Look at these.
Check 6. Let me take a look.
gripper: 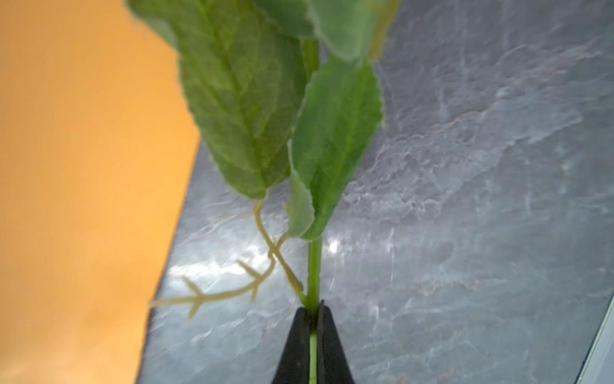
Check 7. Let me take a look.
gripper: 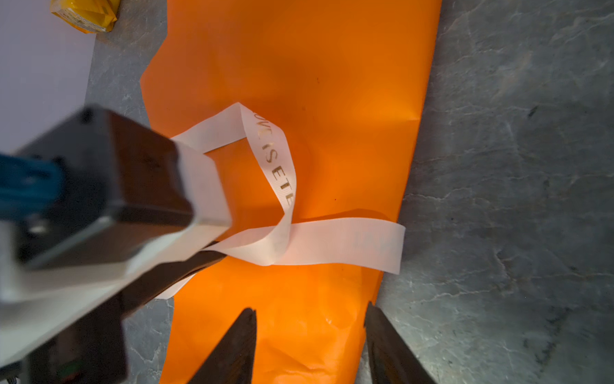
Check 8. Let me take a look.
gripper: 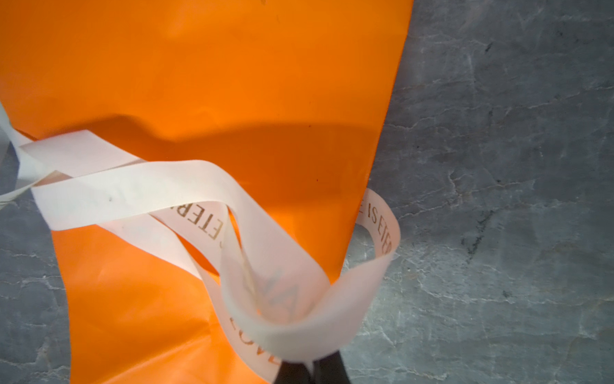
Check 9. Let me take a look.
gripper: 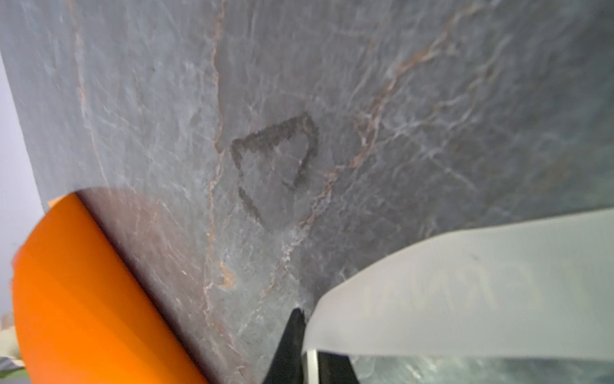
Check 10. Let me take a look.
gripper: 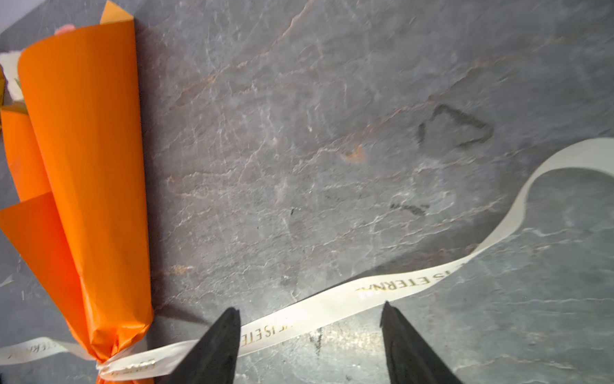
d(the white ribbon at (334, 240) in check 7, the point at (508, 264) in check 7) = 9 centimeters
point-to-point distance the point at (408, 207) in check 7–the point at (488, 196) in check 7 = 4 centimeters
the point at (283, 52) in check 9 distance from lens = 7 centimeters
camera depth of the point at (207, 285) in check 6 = 11 centimeters
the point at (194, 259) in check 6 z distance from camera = 11 centimeters
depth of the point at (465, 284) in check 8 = 15 centimeters
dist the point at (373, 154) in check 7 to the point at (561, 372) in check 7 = 13 centimeters
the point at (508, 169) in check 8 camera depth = 14 centimeters
